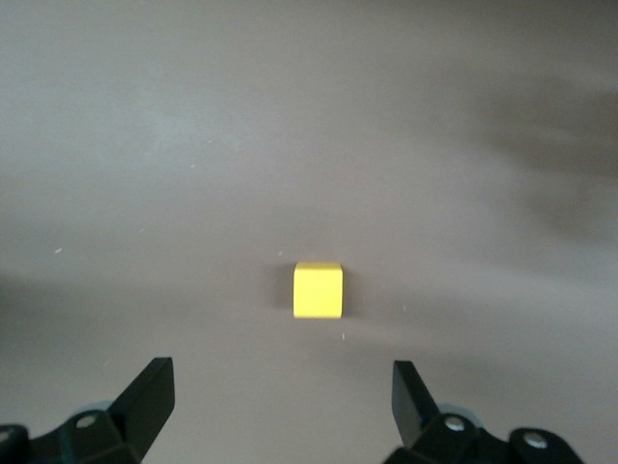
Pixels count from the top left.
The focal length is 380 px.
<question>Compute the norm of the vector from pixel column 314, row 362 to the yellow block at pixel column 319, row 289. Give it in m. Just the number.</question>
<answer>0.111</answer>
<question>which one closer to camera, the yellow block at pixel column 319, row 289 or pixel column 138, row 293?</question>
<answer>yellow block at pixel column 319, row 289</answer>
<question>How far into the scene is pixel column 198, row 63, counting from the camera? Give it in m. Just the number.</question>
<answer>0.422</answer>
<question>How much distance separates the camera from pixel column 70, row 155? Give it in m. Just the number.</question>
<answer>0.436</answer>
<question>Estimate the real-world distance between pixel column 92, row 101 and pixel column 138, row 293. Give it in m. Just the number.</question>
<answer>0.230</answer>
<question>Tell me the distance from the camera to pixel column 314, row 362. Give it in m. Just the number.</question>
<answer>0.442</answer>
<question>what's the real distance pixel column 198, row 63 to pixel column 70, row 155
Give it in m. Just the number.</question>
<answer>0.185</answer>
